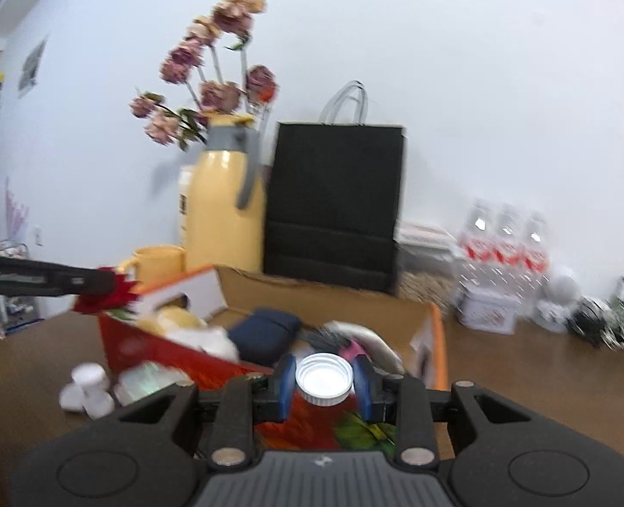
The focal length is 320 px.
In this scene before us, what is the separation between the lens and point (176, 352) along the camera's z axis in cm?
23.6

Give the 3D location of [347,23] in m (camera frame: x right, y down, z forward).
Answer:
(0.076, -0.543, 0.608)

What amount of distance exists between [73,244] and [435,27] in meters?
1.42

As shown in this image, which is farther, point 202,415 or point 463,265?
point 463,265

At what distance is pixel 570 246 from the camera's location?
527mm

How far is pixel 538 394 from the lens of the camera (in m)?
0.29

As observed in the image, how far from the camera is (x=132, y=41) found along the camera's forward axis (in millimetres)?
816

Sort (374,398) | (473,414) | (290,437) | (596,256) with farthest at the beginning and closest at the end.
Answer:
1. (596,256)
2. (290,437)
3. (374,398)
4. (473,414)

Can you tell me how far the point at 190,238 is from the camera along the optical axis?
0.51m

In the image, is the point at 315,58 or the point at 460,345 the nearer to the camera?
the point at 460,345

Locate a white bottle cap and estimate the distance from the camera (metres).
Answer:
[324, 378], 0.126 metres

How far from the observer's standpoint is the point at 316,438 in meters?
0.21

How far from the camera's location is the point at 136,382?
19.6cm

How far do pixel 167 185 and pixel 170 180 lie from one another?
16 mm

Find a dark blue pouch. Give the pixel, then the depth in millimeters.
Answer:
(266, 332), 344 millimeters

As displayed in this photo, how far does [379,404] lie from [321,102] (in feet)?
2.27

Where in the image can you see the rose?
[107,297]

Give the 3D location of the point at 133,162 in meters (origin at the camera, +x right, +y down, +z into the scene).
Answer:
(-0.560, -0.299, 0.874)

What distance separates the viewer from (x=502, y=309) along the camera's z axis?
47.8 centimetres

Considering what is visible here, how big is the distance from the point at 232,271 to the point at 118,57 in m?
1.02
